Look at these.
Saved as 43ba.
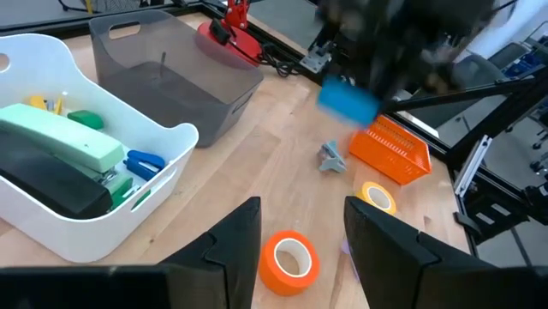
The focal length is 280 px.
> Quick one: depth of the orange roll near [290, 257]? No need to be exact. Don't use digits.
thirty-one centimetres
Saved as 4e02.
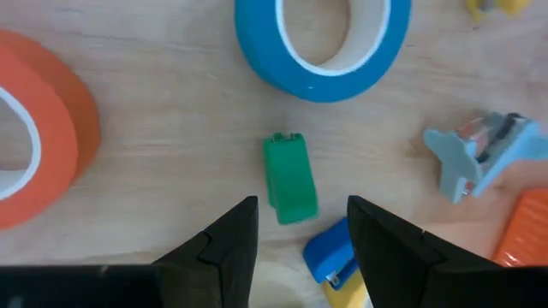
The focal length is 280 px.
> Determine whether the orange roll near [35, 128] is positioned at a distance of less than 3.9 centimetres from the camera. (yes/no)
no
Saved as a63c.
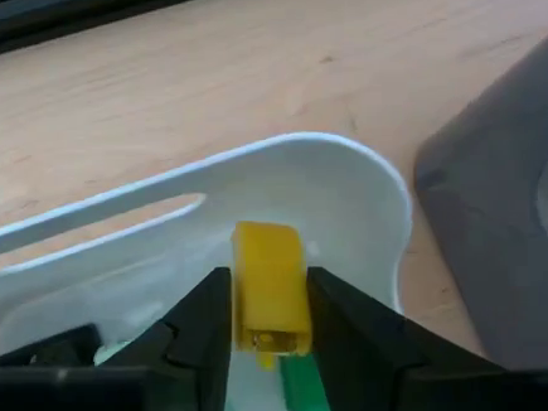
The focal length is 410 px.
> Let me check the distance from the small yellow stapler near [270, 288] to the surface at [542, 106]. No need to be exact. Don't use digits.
eight centimetres
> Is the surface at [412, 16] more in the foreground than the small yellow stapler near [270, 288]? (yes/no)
no
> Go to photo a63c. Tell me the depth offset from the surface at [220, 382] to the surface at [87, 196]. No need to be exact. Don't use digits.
seven centimetres
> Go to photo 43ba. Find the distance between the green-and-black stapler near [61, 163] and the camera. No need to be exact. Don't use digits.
twenty-one centimetres
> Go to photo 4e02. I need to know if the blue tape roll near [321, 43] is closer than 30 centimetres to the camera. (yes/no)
yes
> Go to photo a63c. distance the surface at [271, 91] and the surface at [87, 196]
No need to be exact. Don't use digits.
nine centimetres
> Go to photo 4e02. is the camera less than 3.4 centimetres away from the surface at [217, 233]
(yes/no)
no
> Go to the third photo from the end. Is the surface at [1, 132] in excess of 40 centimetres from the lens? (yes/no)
no
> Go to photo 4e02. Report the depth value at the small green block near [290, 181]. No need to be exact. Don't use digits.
twelve centimetres
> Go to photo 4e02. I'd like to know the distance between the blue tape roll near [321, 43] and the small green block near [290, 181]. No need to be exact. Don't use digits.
six centimetres
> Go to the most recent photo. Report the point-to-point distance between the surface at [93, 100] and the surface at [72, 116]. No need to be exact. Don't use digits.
one centimetre
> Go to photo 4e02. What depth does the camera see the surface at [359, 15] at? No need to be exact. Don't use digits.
eleven centimetres
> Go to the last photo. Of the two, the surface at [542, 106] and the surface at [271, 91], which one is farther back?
the surface at [271, 91]
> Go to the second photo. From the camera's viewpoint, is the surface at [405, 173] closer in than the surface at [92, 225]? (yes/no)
no
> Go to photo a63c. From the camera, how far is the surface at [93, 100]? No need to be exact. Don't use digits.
sixteen centimetres
